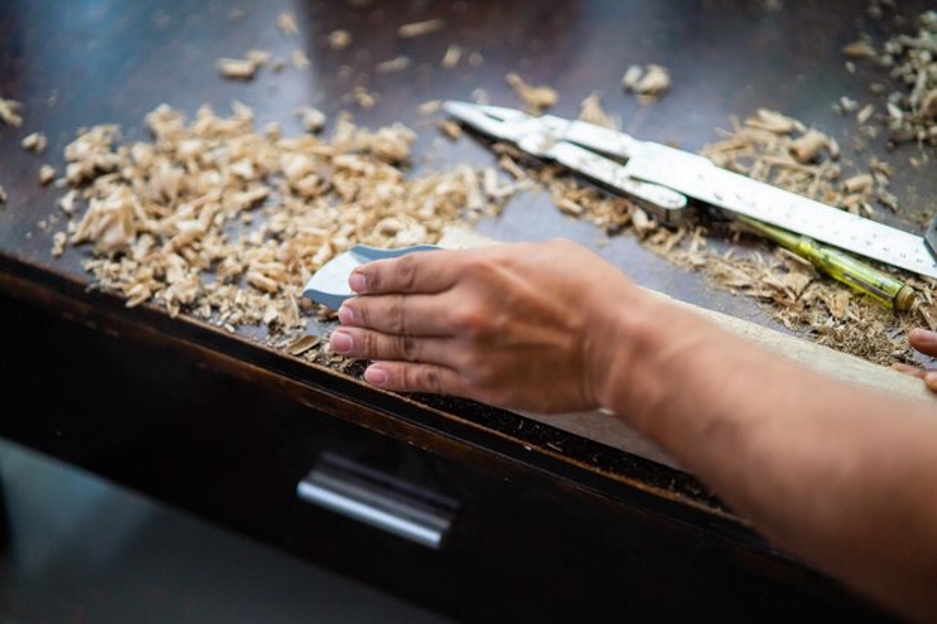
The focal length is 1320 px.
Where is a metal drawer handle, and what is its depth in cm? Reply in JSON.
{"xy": [379, 500], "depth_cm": 68.8}
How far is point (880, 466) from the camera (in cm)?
48.3
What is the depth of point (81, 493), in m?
0.91
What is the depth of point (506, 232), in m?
0.69
